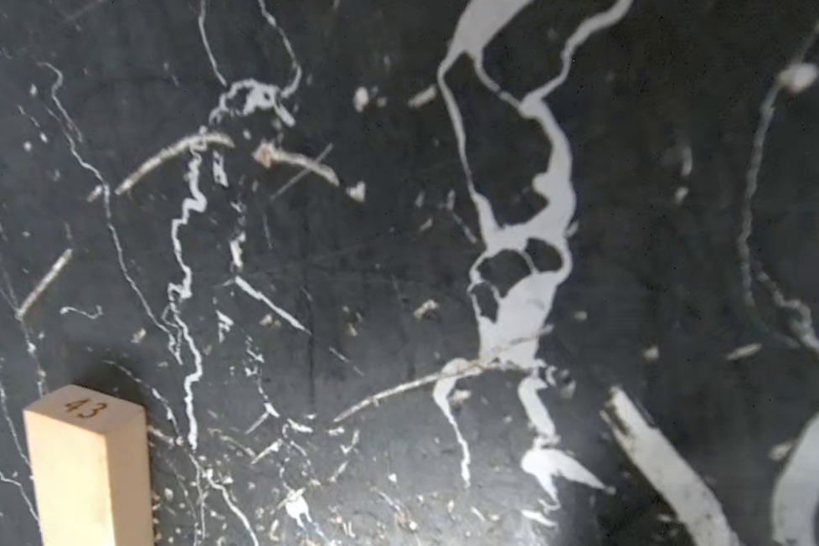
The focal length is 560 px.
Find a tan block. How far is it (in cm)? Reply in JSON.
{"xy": [87, 429], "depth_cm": 13.0}
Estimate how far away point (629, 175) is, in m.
0.09
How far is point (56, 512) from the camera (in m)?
0.14
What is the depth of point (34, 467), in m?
0.14
